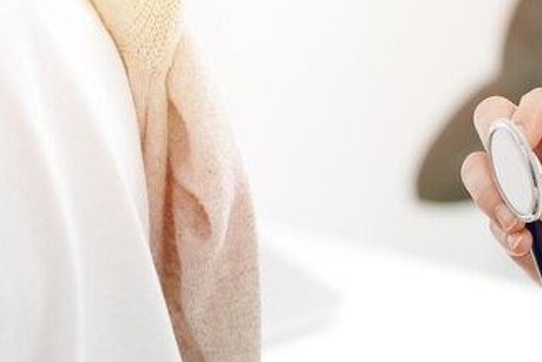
The stethoscope chest piece — real length in m? A rough figure will do. Answer: 0.04 meters
Please tell me the depth of the stethoscope chest piece as seen from the camera. Answer in m. A rough figure will do. Answer: 0.73 meters
